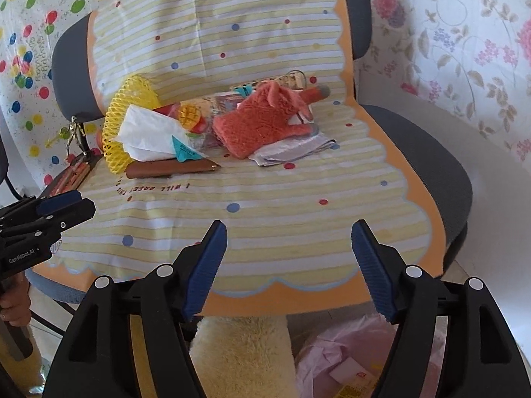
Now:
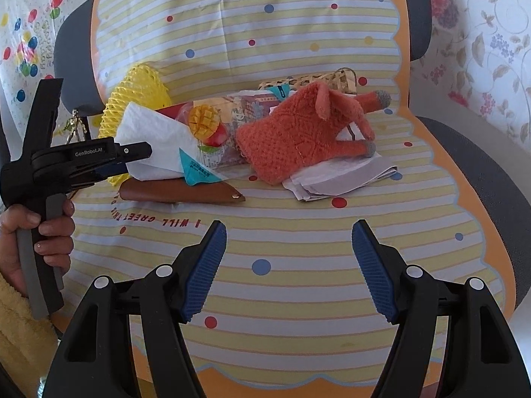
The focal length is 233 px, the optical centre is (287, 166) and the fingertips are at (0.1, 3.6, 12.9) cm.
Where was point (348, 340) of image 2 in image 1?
[295, 249]
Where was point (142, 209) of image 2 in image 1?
[144, 183]
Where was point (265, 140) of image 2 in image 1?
[233, 125]
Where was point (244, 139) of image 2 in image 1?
[218, 125]
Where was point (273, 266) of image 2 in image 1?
[241, 206]
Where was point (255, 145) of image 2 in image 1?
[226, 128]
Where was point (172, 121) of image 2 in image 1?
[165, 116]
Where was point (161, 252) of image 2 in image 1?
[161, 206]
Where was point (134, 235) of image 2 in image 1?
[139, 199]
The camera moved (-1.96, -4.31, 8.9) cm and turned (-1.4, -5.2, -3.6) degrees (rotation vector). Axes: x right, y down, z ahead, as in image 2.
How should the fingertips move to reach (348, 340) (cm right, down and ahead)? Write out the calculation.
Match in image 1: (295, 249)
Lens distortion: too large to triangulate
Depth: about 12.1 cm
Right of the camera: about 4.1 cm
Down from the camera: about 11.8 cm
Offset = (right, down, depth) - fingertips = (4.1, 11.8, 12.1) - (0.1, 3.6, 12.9) = (4.0, 8.2, -0.8) cm
Is that point where the fingertips would close? no
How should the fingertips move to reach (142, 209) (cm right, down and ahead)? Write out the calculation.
Match in image 1: (144, 183)
Lens distortion: too large to triangulate
Depth: about 21.8 cm
Right of the camera: about -16.2 cm
Down from the camera: about 4.8 cm
Offset = (right, down, depth) - fingertips = (-16.2, 4.8, 21.8) - (0.1, 3.6, 12.9) = (-16.3, 1.2, 8.9) cm
Is that point where the fingertips would close? no
